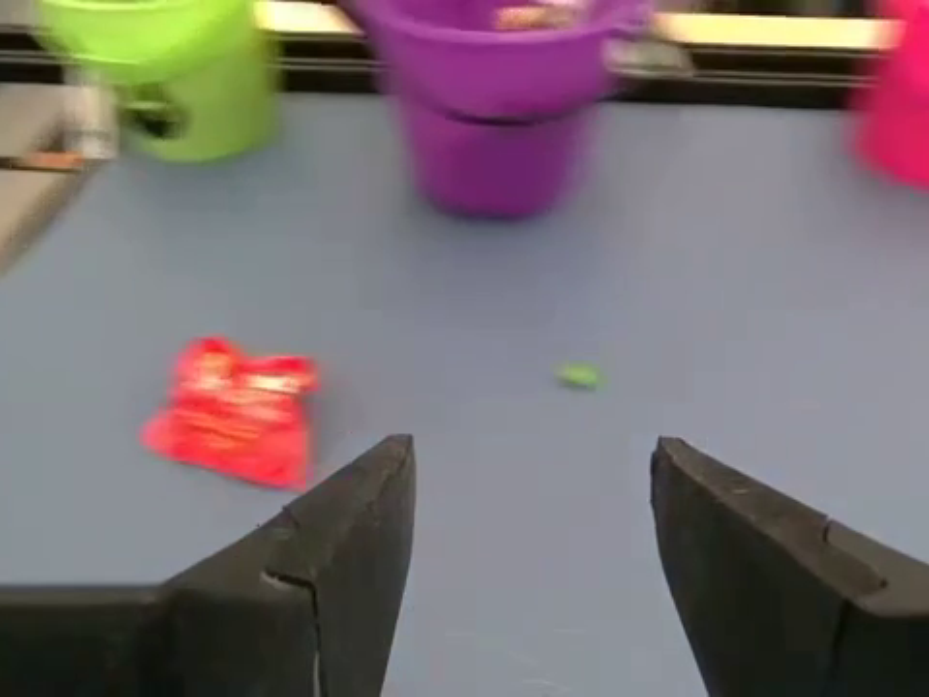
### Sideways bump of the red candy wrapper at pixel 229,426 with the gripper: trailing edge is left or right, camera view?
right

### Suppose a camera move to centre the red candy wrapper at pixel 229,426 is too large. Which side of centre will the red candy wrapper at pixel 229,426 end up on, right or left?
right

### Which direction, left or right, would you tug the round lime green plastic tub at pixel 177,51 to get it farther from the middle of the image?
left

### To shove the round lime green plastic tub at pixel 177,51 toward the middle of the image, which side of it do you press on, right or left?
left

